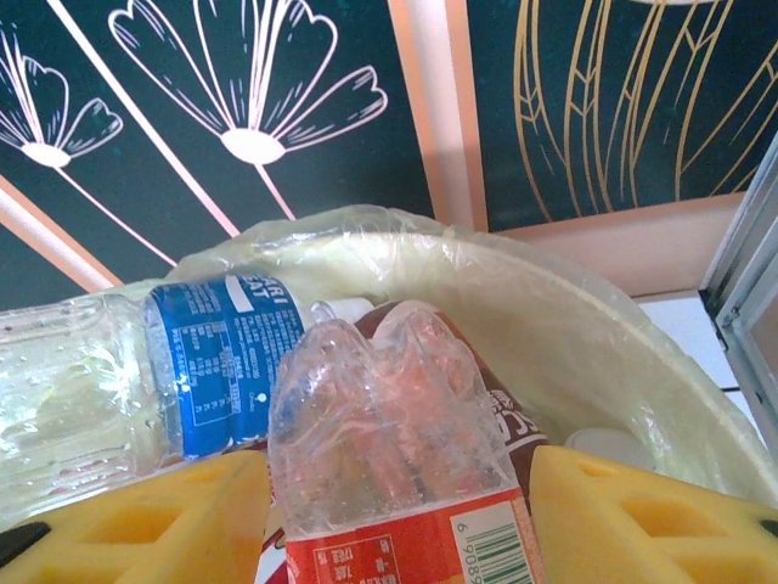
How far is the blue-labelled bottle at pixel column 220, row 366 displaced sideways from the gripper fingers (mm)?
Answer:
Estimate: 57 mm left.
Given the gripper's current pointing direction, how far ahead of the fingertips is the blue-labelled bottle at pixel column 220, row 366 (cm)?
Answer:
Around 6.0 cm to go.
